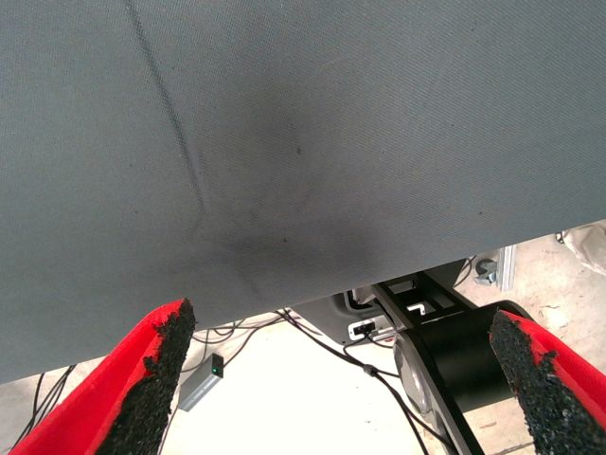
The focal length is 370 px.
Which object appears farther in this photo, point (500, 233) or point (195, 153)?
point (500, 233)

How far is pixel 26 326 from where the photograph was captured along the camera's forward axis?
0.171 m

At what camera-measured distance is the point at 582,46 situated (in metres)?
0.154

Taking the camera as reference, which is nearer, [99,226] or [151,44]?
[151,44]

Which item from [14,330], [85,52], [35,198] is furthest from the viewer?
[14,330]

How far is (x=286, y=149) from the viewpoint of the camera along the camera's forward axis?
15.4cm

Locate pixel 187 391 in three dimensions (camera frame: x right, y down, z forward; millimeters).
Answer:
(-371, 487, 1116)

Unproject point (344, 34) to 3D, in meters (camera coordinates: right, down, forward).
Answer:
(0.013, -0.074, 0.138)

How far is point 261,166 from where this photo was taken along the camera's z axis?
15.6 centimetres

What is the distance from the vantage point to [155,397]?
7.5cm

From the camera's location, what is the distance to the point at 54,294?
0.544 feet

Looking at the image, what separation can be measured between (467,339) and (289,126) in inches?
16.15

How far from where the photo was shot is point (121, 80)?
0.132 meters

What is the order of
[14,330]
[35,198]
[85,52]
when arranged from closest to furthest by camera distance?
[85,52] < [35,198] < [14,330]

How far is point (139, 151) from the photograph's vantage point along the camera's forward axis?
14.5 cm

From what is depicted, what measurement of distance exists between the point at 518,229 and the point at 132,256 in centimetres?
19.1

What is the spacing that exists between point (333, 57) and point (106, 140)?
0.093 meters

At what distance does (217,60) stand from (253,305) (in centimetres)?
11.2

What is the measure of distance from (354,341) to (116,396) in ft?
2.886

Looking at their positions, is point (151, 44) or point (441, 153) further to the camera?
point (441, 153)

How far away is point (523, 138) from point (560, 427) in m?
0.137

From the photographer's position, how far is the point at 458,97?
156 millimetres

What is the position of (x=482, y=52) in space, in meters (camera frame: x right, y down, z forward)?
(0.071, -0.073, 0.149)
